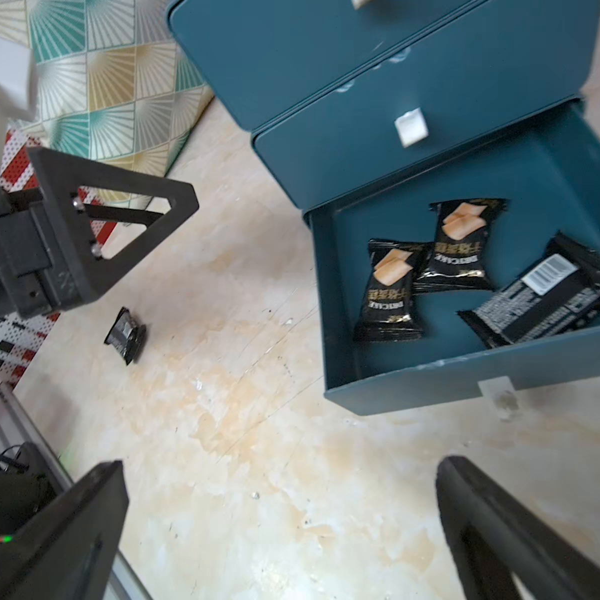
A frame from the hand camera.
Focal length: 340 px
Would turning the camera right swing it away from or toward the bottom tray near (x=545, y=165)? toward
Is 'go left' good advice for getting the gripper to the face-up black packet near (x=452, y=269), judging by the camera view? no
